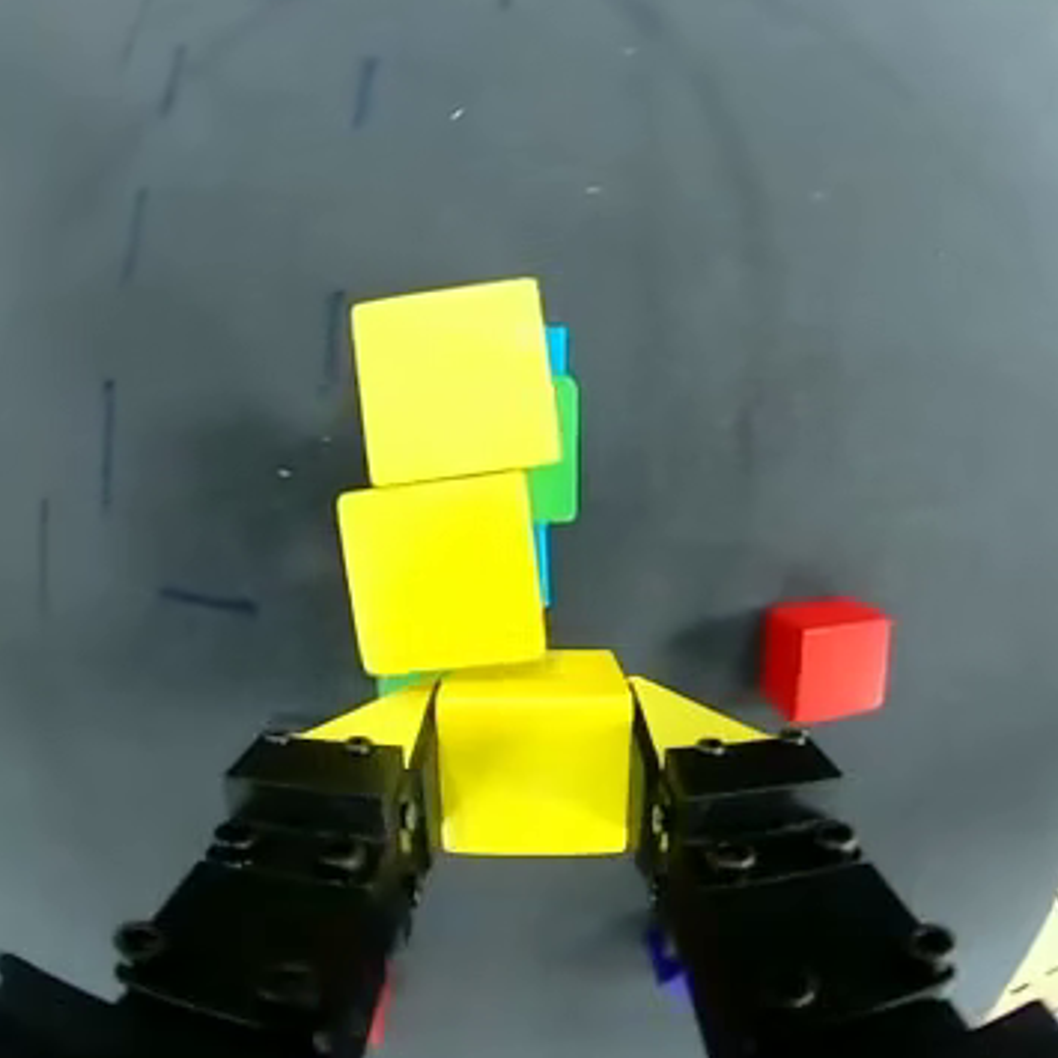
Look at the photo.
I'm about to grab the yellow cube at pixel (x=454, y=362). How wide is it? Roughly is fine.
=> 3 cm
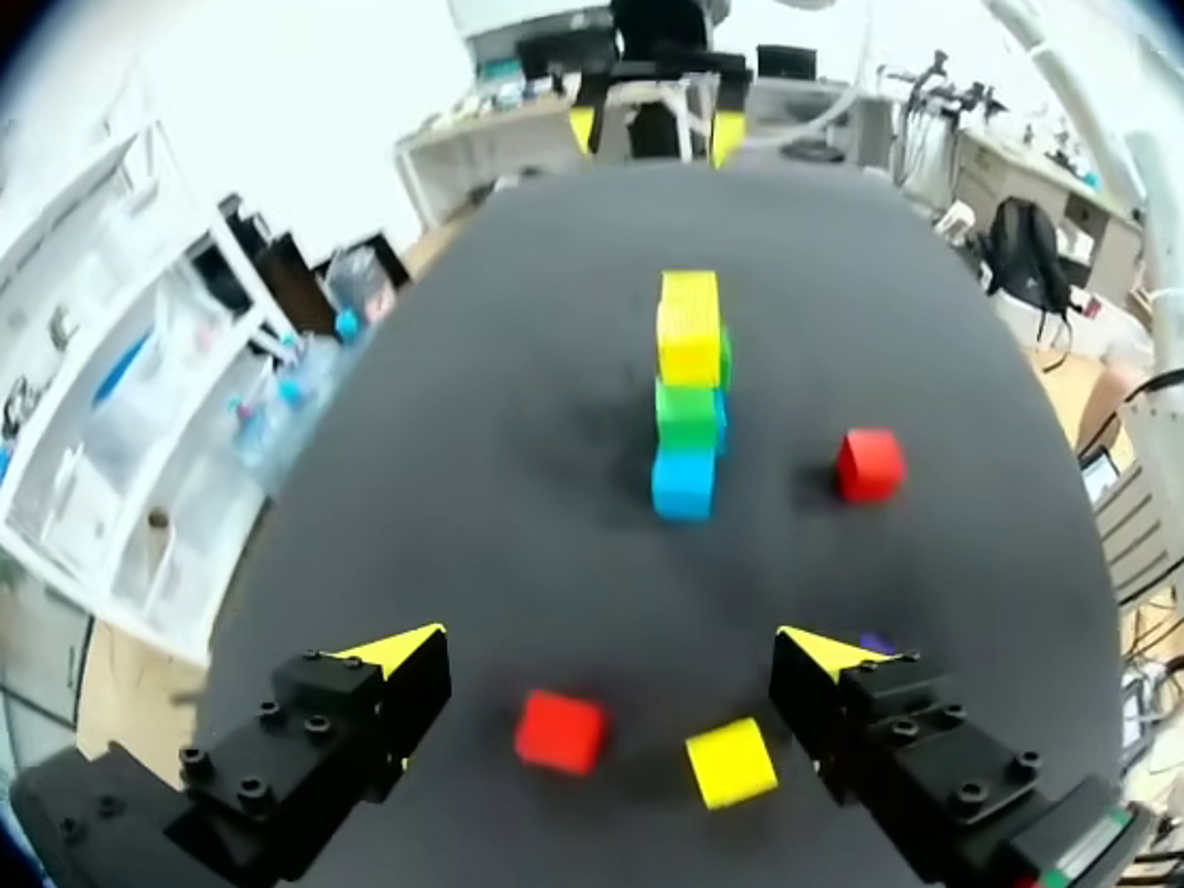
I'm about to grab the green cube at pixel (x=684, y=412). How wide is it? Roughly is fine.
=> 3 cm
